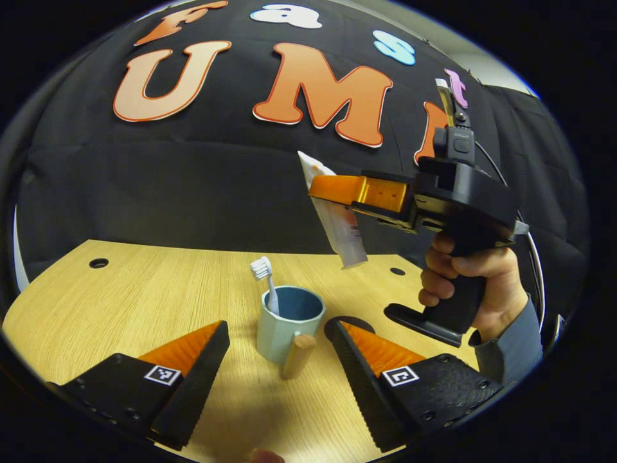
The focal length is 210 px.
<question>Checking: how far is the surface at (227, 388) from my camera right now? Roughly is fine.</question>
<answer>Depth: 7 in.</answer>
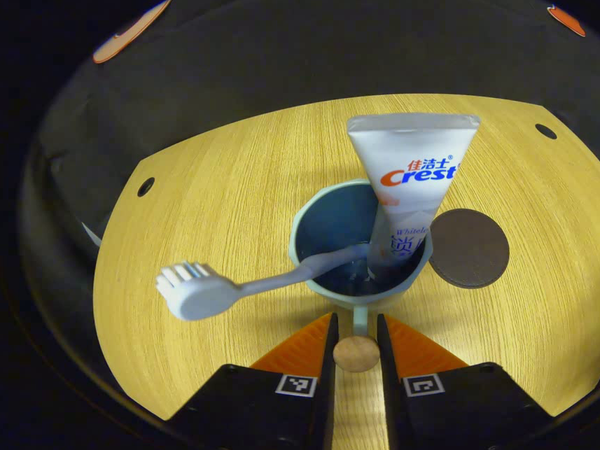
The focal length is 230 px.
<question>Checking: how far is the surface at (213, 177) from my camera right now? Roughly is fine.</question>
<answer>Depth: 15 in.</answer>
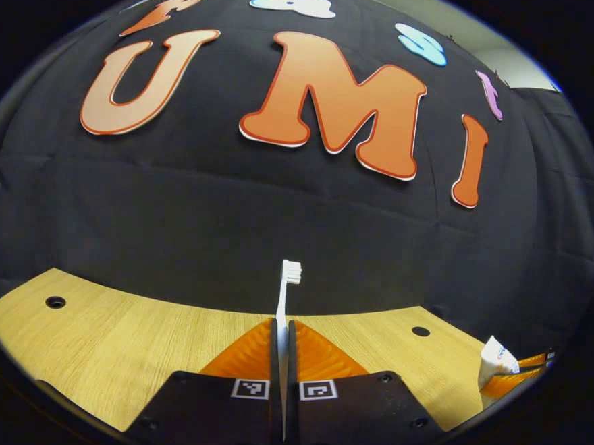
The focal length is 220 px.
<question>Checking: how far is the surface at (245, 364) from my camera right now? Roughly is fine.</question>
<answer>Depth: 3 in.</answer>
